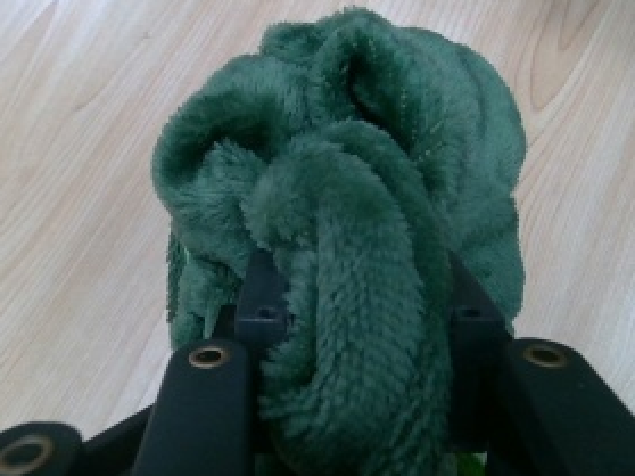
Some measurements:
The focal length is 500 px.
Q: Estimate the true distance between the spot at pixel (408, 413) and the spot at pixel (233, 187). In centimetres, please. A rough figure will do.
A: 5 cm
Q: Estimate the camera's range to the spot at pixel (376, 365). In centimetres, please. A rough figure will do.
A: 7 cm
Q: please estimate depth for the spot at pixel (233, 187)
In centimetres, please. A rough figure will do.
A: 10 cm
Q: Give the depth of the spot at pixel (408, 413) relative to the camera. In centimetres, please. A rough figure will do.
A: 7 cm
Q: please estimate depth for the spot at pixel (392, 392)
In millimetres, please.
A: 69 mm
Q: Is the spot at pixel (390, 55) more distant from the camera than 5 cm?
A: yes
